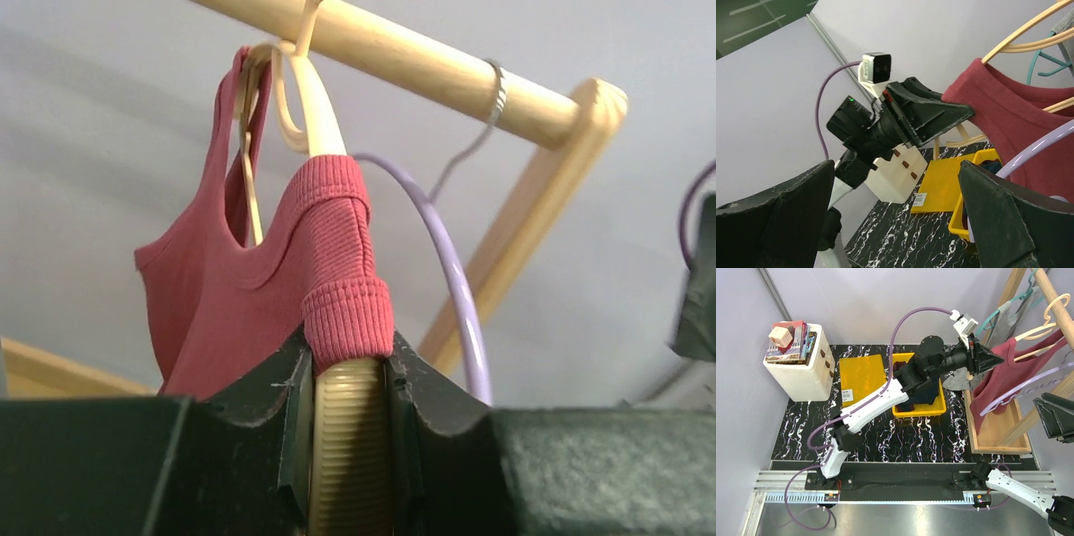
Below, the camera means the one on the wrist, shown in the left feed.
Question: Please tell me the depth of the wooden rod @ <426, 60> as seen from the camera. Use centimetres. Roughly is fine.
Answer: 22 centimetres

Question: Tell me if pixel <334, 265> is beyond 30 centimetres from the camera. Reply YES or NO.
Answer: NO

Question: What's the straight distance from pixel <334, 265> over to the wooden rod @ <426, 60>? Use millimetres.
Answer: 153 millimetres

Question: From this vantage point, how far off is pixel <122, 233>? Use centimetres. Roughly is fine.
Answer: 54 centimetres

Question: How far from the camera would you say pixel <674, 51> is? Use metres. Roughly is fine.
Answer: 0.40 metres

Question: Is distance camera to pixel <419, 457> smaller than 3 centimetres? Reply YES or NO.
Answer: NO

